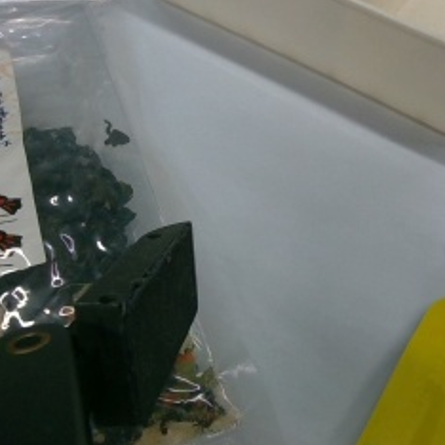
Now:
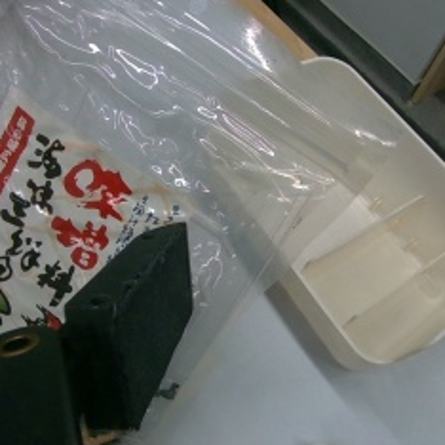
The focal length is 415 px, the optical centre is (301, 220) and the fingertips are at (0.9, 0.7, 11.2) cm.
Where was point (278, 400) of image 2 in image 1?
[396, 208]
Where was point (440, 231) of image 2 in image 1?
out of view
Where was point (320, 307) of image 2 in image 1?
[408, 26]
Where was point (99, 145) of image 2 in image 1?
out of view
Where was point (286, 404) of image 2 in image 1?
[409, 209]
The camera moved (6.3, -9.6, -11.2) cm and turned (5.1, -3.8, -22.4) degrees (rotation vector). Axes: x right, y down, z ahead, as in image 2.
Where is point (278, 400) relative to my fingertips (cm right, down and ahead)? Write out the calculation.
Match in image 1: (396, 208)
Lens distortion: small
With the camera's turn undone = (396, 208) rotated by (-5.1, 3.8, 22.4) degrees = (415, 288)
Shift in x = 415 - 278 = 137 px
Pixels from centre = 415 - 301 = 114 px
Depth = (focal length * move right - pixels from centre * move ahead) / shift = (415 * 6.3 - 114 * (-11.2)) / 137 = (2614.5 - (-1276.8)) / 137 = 3891.3 / 137 = 28.4 cm
Right of the camera = (x - centre x) * depth / focal length = (278 - 301) * 28.4 / 415 = -1.6 cm
Down from the camera = (y - centre y) * depth / focal length = (400 - 220) * 28.4 / 415 = 12.3 cm
Offset = (right, down, depth) - fingertips = (-1.6, 12.3, 28.4) - (0.9, 0.7, 11.2) = (-2.5, 11.6, 17.2) cm
Is that point where the fingertips would close? no
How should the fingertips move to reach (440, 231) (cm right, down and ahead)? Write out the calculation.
Match in image 1: out of view, so can't triangulate
Depth by eye: about 34.5 cm
Right of the camera = (x - centre x) * depth / focal length = (440 - 301) * 34.5 / 415 = 11.6 cm
Down from the camera = (y - centre y) * depth / focal length = (231 - 220) * 34.5 / 415 = 0.9 cm
Offset = (right, down, depth) - fingertips = (11.6, 0.9, 34.5) - (0.9, 0.7, 11.2) = (10.7, 0.2, 23.3) cm
Is that point where the fingertips would close? no
